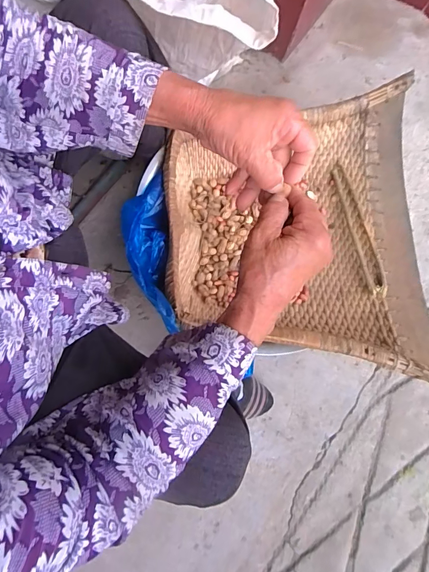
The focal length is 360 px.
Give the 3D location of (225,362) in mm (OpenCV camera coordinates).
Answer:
(6, 61, 289)

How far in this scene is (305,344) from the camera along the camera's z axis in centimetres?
55.0

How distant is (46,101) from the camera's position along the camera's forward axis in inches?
11.43

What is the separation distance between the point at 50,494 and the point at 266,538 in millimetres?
641

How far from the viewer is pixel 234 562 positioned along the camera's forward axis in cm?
69.8

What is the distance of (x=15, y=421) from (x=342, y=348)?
449 millimetres

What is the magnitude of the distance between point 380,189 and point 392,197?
25mm

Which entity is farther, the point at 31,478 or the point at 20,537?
the point at 31,478

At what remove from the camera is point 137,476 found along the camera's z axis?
0.262m

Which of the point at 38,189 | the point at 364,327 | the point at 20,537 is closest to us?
the point at 20,537

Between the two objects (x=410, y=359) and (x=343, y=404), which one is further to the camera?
(x=343, y=404)

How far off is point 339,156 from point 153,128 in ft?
1.156

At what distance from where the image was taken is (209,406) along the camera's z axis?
0.290 metres

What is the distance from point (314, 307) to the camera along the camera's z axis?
653 millimetres

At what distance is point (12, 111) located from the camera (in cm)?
30.6

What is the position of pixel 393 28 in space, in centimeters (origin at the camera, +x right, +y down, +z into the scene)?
(43.2, -63.6, 91.8)

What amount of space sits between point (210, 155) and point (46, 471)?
60.2 centimetres

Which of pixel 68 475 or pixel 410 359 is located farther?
pixel 410 359

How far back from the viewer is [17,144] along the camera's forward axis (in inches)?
12.84

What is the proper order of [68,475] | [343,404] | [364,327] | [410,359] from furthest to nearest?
[343,404]
[364,327]
[410,359]
[68,475]

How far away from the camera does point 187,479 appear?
1.031 ft

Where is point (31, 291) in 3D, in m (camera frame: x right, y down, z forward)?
(-0.160, 0.004, 0.291)

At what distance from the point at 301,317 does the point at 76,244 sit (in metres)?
0.405
